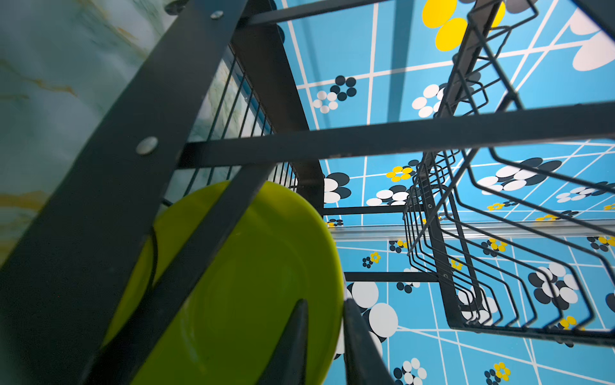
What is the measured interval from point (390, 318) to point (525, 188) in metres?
0.436

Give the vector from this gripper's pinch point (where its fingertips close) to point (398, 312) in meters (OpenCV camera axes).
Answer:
(0.213, 0.259, 0.484)

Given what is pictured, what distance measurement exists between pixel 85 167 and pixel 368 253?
0.659 m

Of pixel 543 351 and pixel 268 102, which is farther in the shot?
pixel 543 351

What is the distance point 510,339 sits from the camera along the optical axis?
1.679 ft

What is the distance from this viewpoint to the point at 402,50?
0.879 ft

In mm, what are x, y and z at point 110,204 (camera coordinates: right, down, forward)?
(-71, 5, 73)

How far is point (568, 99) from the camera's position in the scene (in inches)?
12.21

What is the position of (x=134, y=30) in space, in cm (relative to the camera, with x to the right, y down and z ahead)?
(-12.2, -9.6, 14.1)

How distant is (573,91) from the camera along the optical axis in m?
0.300

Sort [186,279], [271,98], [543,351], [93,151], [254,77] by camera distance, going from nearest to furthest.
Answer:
[186,279] → [93,151] → [254,77] → [271,98] → [543,351]

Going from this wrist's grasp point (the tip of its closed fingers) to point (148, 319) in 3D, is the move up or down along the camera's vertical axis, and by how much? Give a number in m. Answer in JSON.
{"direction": "up", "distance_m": 0.017}

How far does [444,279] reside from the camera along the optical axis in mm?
276

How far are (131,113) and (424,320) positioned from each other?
0.683 m

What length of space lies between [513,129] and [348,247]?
0.651m

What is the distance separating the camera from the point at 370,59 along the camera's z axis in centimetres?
27.9

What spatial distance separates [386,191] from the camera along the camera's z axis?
1.692 ft

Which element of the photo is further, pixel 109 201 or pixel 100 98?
pixel 100 98

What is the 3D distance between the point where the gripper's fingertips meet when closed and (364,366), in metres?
0.041

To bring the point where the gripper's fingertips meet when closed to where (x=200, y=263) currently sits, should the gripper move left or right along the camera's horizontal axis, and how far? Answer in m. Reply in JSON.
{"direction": "left", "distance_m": 0.036}

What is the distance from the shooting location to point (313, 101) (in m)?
0.329

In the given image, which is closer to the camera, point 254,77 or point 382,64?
point 254,77

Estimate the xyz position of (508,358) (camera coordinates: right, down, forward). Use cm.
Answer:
(43.5, 36.9, 49.7)

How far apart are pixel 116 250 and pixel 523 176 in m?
0.634

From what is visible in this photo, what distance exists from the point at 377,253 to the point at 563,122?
63.9cm

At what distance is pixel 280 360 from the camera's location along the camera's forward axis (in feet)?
0.208

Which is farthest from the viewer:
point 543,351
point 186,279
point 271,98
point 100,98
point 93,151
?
point 543,351
